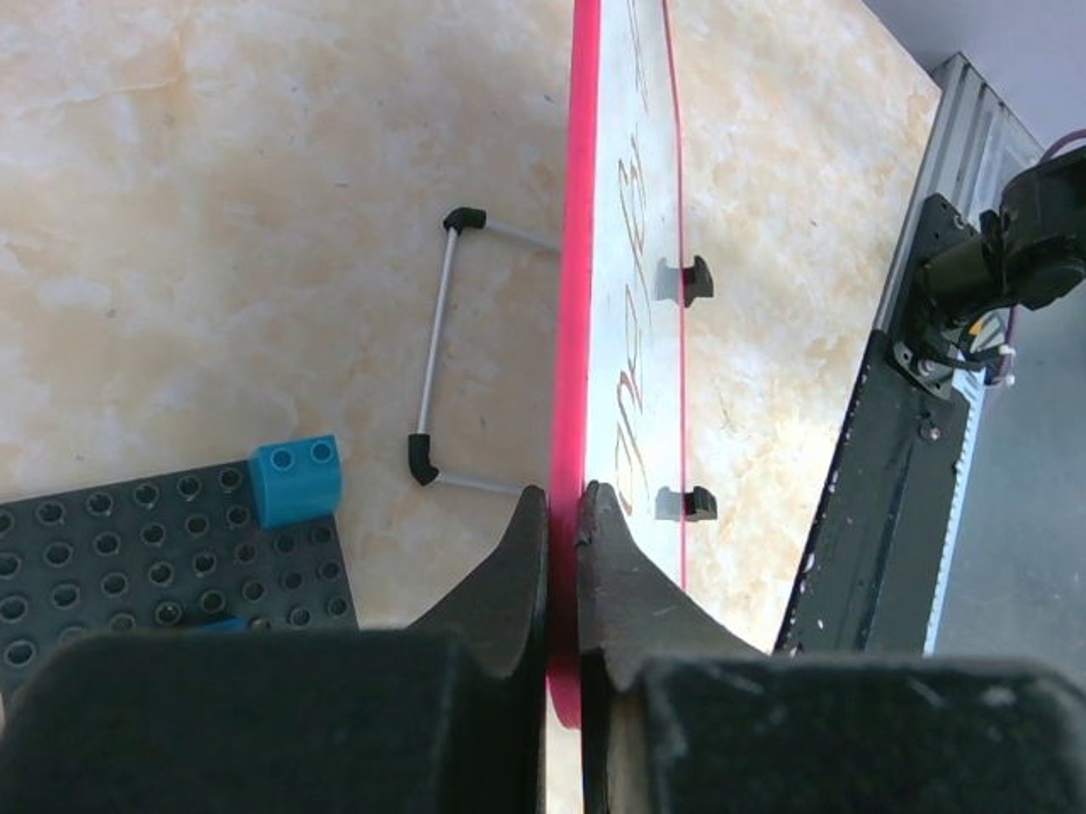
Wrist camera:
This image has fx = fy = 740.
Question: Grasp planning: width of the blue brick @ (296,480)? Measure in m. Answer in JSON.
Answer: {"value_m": 0.034}

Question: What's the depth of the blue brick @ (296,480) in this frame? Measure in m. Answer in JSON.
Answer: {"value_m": 0.300}

